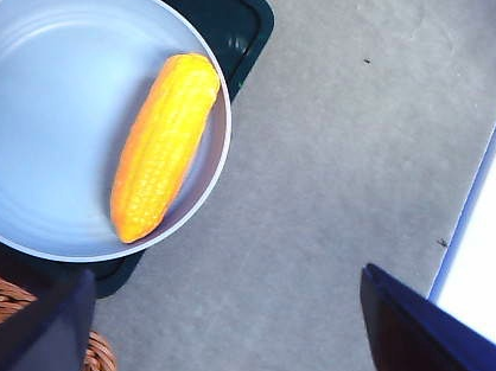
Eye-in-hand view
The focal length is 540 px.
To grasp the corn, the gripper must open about 4.7 centimetres.
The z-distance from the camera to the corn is 37.0 centimetres.
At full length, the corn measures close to 14.2 centimetres.
